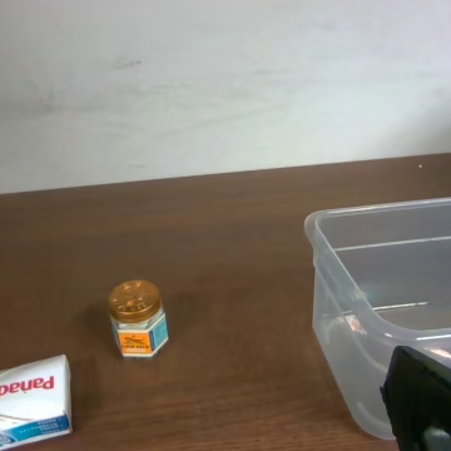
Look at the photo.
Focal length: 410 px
**Question:** Which way, and how far, should the hand shift sideways to be centered on the jar?
**Answer:** left: 4.3 centimeters

**Question:** how far till the fingertips are even with the jar
**Answer:** 17.4 centimeters

**Question:** Which way is the container located at (x=449, y=274) from the gripper, left or right?
**Answer:** right

**Question:** How far is it, along the gripper's heading, from the fingertips to the container located at (x=449, y=274)?
**Answer:** 20.4 centimeters

